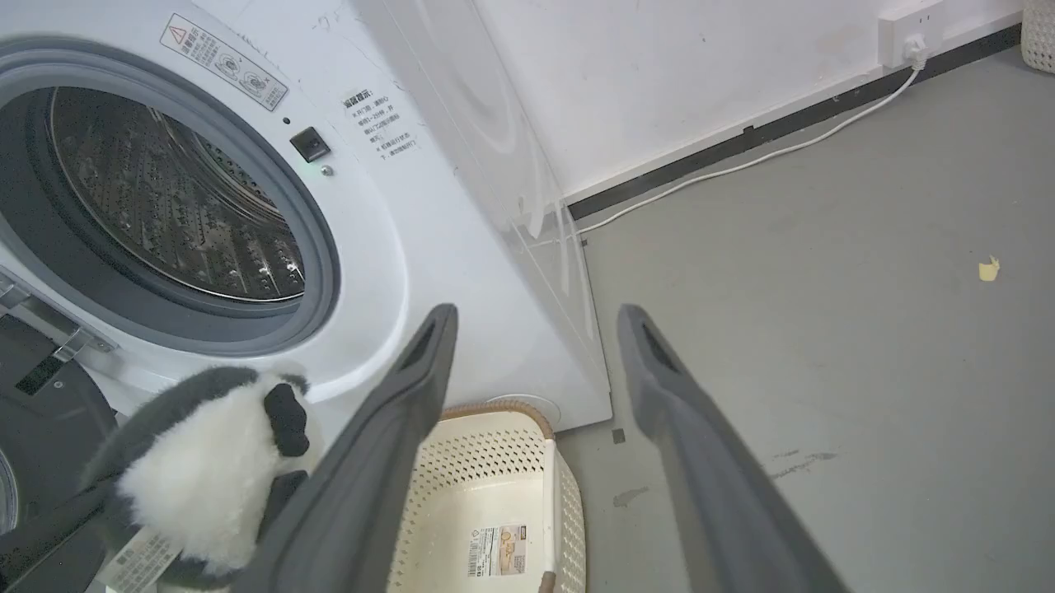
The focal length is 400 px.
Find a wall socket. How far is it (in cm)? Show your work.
Position in the image: (902, 23)
Edge pixels: (878, 35), (943, 32)
Size in pixels = √((943 - 878)² + (35 - 32)²) = 65 px
Actual size ≈ 11.2 cm
Depth = focal length · actual size / size in pixels = 400 · 11.2 / 65 = 68.9 cm
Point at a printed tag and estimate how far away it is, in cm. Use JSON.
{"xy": [496, 542], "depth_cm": 51.0}
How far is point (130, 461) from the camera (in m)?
0.237
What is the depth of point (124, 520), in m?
0.217
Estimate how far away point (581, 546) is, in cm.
43.5
